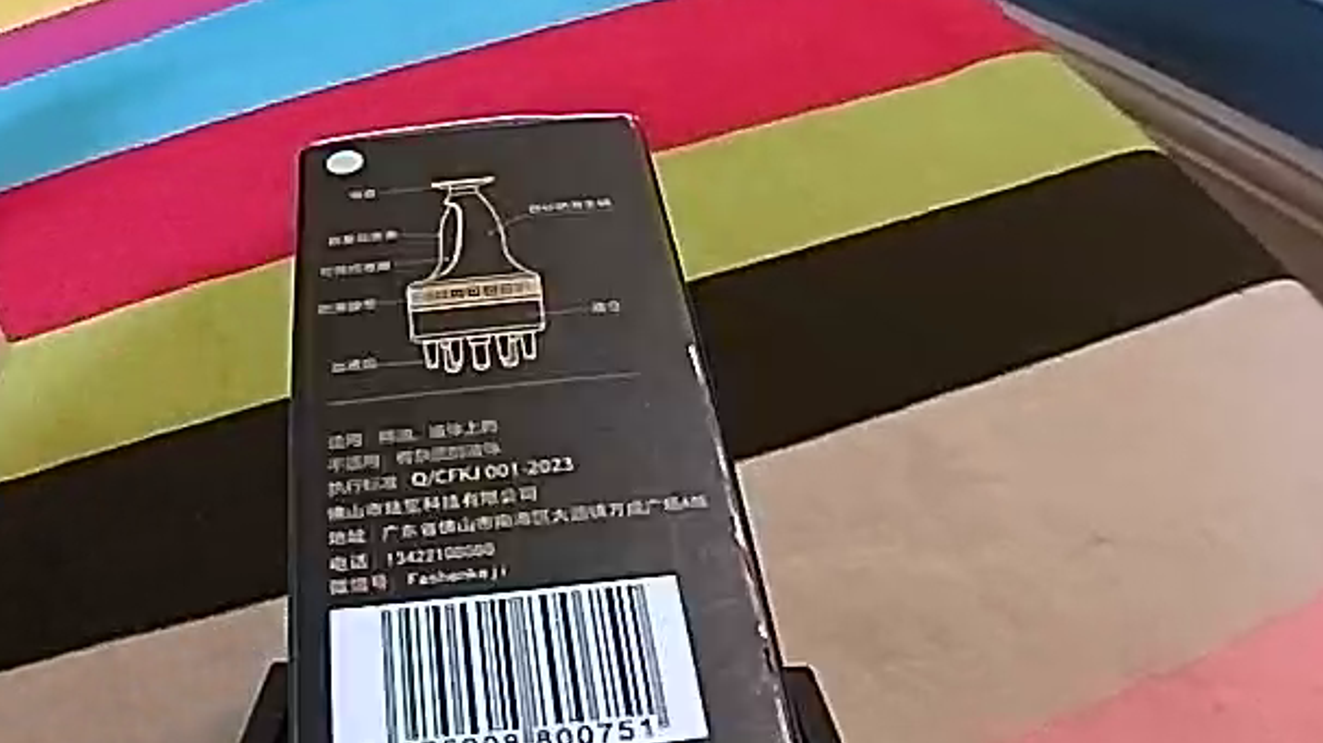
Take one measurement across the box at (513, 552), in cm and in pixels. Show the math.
True size: about 3.6 cm
Edge pixels: (293, 577), (743, 527)
Apparent size = sqrt((743 - 293)^2 + (577 - 527)^2) = 453 px
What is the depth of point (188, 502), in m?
0.218
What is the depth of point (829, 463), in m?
0.201
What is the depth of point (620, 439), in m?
0.112
